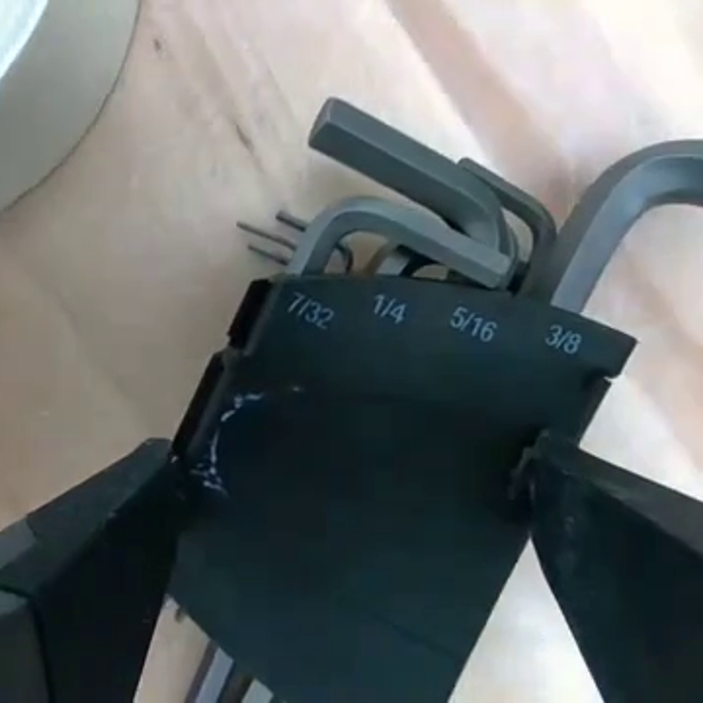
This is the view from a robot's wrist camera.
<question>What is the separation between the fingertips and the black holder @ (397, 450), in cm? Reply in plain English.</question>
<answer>The black holder @ (397, 450) lies roughly 1.5 cm from the fingertips.</answer>
